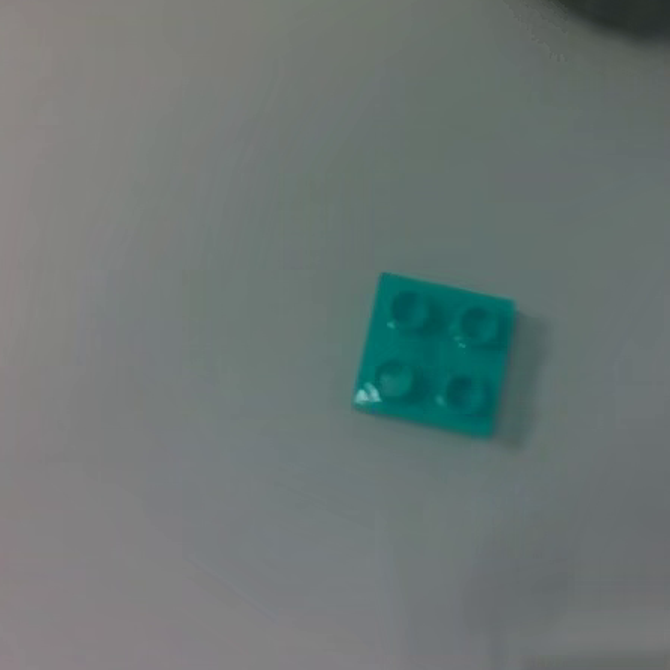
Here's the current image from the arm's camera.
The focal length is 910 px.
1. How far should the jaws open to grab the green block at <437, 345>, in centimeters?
3.3 cm
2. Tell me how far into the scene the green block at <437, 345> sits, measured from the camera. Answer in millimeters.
208 mm
